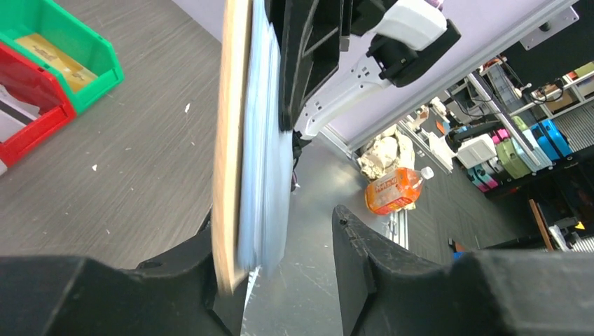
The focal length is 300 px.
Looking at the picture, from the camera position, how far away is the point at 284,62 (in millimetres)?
133

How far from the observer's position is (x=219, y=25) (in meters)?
0.814

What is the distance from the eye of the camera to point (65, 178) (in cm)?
43.6

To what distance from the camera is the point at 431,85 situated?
31.34 inches

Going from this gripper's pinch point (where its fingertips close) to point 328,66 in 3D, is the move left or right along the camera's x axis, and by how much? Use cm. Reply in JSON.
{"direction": "right", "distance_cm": 2.2}

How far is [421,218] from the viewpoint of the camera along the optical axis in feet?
9.567

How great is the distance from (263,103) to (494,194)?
517.1cm

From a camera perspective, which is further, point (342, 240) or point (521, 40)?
point (521, 40)

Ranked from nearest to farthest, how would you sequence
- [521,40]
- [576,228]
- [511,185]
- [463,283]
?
[463,283]
[521,40]
[576,228]
[511,185]

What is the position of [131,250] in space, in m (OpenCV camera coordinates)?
(-0.246, 0.121, 0.448)

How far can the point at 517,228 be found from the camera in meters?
4.964

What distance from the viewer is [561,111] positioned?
3853 millimetres

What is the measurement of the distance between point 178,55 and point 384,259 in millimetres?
752

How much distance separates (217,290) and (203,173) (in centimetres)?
54.2

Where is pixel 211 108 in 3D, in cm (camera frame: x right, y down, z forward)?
(-19.6, -14.0, 69.2)

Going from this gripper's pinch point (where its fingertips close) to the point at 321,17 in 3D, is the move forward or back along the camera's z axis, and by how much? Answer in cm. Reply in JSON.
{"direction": "forward", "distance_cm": 2.4}

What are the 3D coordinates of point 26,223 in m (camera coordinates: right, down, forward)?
(-0.347, 0.069, 0.385)

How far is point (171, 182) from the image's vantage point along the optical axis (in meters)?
0.541

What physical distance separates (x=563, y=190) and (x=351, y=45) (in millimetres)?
4851

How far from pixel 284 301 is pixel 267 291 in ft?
0.138

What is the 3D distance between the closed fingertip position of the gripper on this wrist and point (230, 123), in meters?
0.079

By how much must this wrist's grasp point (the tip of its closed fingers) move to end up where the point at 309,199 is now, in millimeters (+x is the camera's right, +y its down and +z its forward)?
(35, 55, 612)

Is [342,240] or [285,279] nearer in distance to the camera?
[342,240]

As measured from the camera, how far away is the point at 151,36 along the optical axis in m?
0.679

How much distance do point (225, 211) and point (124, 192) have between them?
1.574 feet

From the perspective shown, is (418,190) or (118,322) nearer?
(118,322)

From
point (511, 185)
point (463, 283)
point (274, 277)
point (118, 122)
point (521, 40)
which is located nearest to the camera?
point (463, 283)
